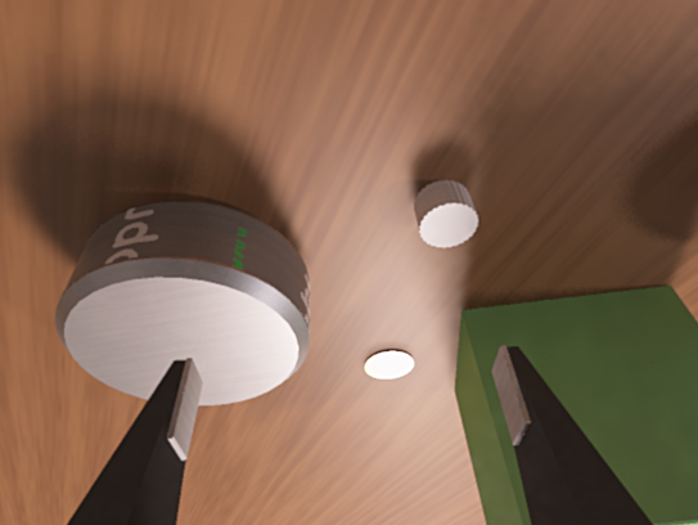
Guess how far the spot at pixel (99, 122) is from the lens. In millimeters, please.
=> 139 millimeters.
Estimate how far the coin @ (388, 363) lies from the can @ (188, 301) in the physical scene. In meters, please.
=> 0.123 meters.
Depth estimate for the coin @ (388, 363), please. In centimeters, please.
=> 24.0 centimeters.
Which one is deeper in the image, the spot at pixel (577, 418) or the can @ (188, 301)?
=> The spot at pixel (577, 418).
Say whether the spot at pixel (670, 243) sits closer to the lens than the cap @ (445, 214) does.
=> Nope.
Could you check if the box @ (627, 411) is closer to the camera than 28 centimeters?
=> Yep.
